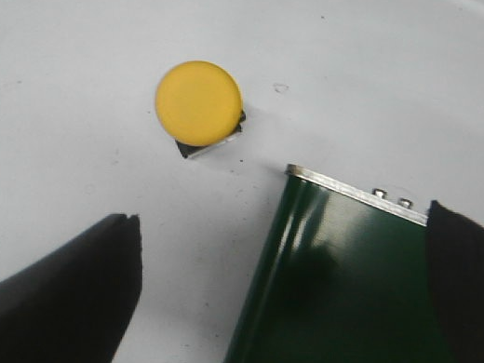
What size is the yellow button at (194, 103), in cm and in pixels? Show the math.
Real size: about 3.8 cm
Opposite edges: (155, 103), (241, 103)
Size in the image = 241 - 155 = 86 px
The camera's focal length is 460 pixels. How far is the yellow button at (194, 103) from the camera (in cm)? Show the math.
Distance from the camera = focal length * real size / size in the image = 460 * 3.8 / 86 = 20.3 cm
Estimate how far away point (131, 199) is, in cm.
26.5
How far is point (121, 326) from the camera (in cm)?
9.7
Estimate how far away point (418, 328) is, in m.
0.209
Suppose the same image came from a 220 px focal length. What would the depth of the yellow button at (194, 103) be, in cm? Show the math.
Distance from the camera = focal length * real size / size in the image = 220 * 3.8 / 86 = 9.7 cm
